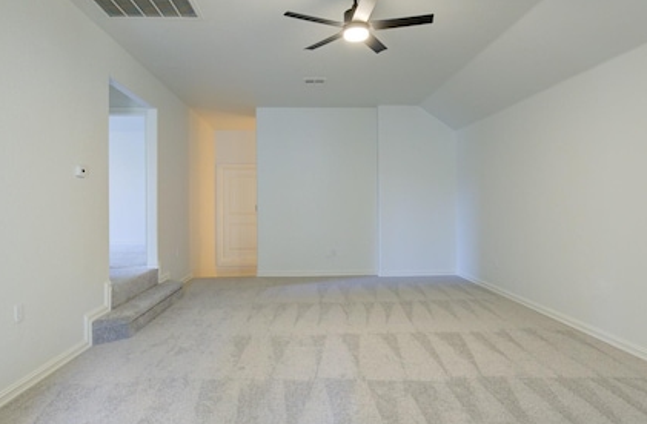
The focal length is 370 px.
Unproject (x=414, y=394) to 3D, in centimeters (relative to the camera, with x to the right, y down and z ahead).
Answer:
(55, 111, 232)

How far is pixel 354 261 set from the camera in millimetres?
6233

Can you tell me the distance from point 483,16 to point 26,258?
12.6 ft

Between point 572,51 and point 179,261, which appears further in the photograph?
point 179,261

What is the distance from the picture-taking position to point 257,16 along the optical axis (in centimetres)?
304

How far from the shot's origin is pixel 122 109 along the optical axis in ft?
15.5

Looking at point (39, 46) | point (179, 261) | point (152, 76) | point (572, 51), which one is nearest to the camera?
point (39, 46)

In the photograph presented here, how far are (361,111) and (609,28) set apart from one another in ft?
12.2

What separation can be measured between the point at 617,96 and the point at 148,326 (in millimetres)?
4556

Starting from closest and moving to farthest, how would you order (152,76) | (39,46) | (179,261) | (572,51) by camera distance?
(39,46)
(572,51)
(152,76)
(179,261)

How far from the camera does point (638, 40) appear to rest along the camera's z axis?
2795 mm

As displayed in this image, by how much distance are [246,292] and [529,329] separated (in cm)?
326

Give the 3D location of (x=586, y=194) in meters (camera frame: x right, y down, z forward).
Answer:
(2.37, -0.16, 3.46)

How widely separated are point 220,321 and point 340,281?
2.31 meters

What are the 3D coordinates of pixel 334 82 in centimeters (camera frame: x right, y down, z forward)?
(13, -168, 483)

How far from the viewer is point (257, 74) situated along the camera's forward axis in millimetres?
4456

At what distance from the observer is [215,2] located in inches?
111

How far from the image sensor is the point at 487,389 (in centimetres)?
238

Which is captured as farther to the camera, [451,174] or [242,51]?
[451,174]

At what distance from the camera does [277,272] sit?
614 cm

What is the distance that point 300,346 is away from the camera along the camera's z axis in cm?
308

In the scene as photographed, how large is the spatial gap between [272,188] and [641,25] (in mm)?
4745

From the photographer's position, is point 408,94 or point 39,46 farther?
point 408,94
